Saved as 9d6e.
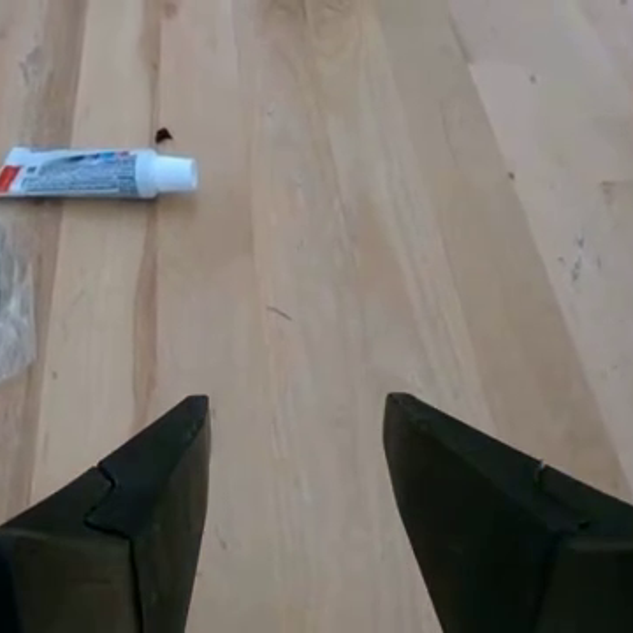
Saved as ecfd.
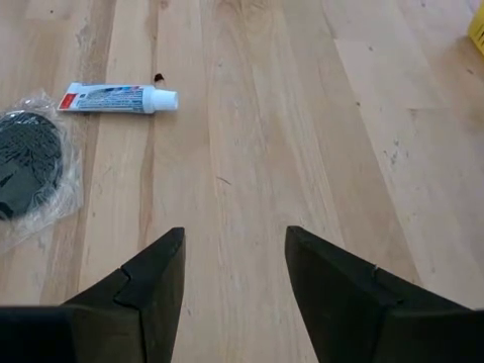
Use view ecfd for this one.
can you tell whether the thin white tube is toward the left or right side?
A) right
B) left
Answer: B
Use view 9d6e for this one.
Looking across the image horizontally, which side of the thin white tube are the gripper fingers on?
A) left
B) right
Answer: B
